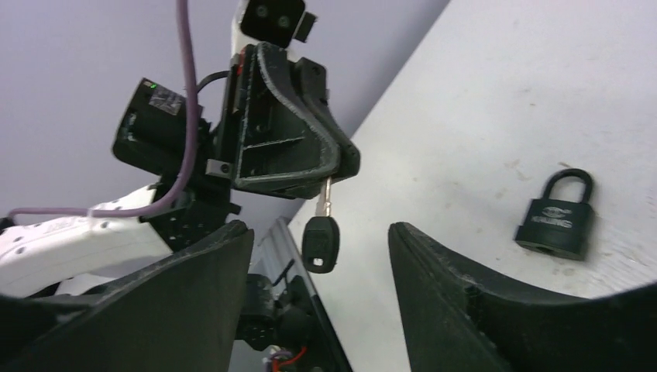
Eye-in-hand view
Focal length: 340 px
Input: Seen from the wrist camera, if the gripper carried a box over to the matte black KAIJING padlock, which way would the gripper move, left or right?
[A] left
[B] right
Output: B
Input: If you reflected this image in a mirror held along its bottom edge, would the reflection show the matte black KAIJING padlock to the left or right of the small key near (320, 240)?
[A] left
[B] right
Output: B
